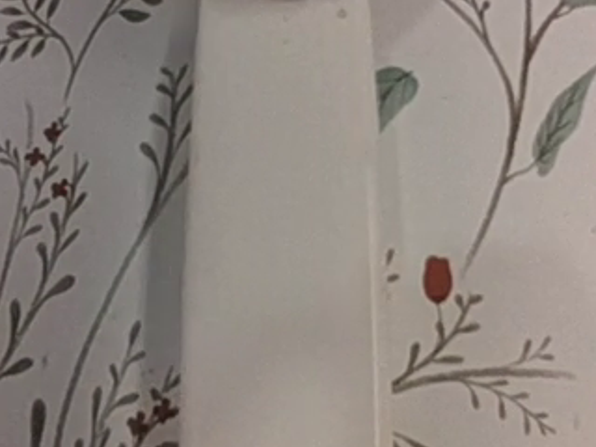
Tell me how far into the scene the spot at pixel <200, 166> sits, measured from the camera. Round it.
9 centimetres

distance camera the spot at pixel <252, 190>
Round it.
9 centimetres

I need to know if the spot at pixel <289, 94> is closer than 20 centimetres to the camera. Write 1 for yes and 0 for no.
1

